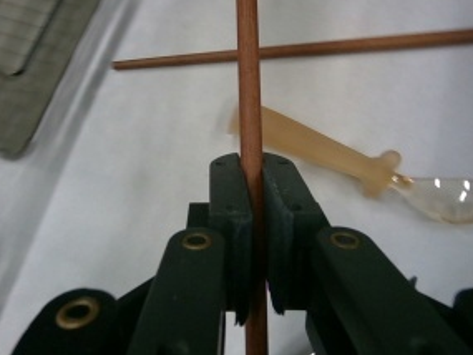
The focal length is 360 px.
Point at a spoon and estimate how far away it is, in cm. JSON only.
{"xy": [457, 201], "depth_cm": 17.1}
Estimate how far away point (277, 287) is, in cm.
8.0
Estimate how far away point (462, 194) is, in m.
0.17
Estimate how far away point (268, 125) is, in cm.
17.9
